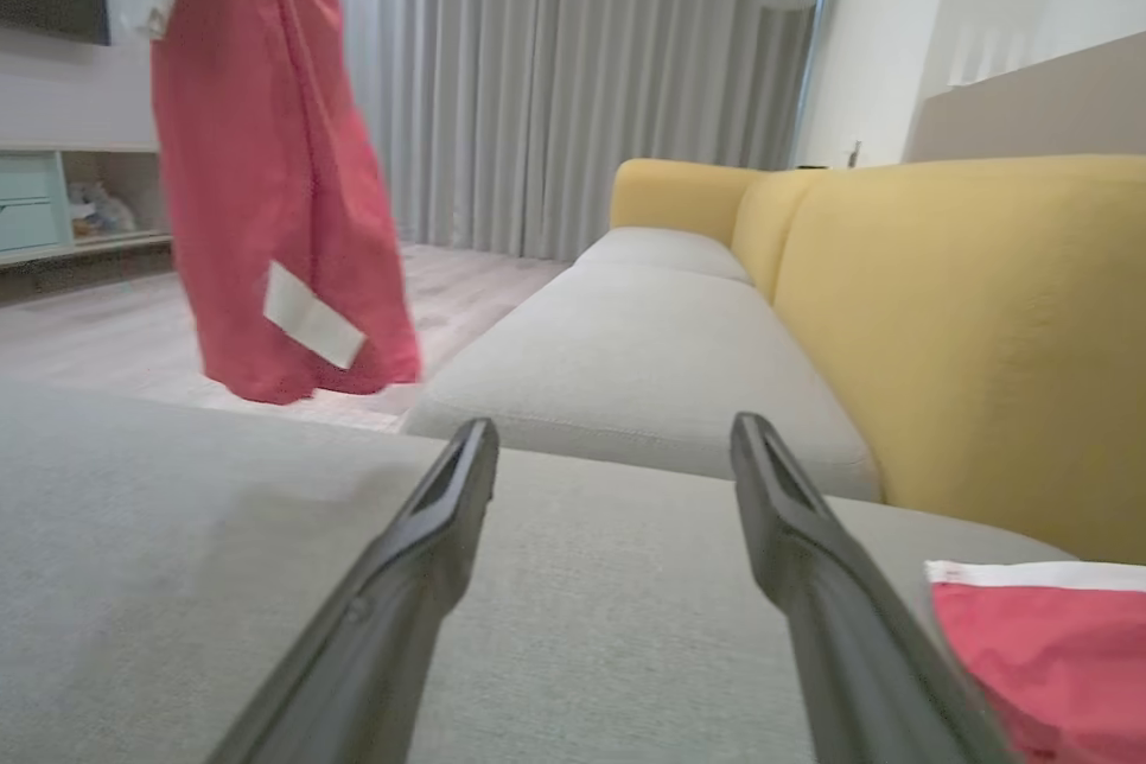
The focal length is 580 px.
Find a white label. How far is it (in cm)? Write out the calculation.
Pixel: (313, 318)
Edges: (268, 286), (355, 356)
Apparent span = sqrt((355 - 268)^2 + (356 - 286)^2) = 112 px
Physical span ≈ 6.3 cm
Distance from the camera = focal length * physical span / apparent span = 580 * 6.3 / 112 = 32.6 cm
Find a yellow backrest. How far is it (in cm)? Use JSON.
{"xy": [1033, 318], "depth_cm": 52.2}
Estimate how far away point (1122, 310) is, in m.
0.49
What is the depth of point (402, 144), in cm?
366.3
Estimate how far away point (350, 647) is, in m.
0.07
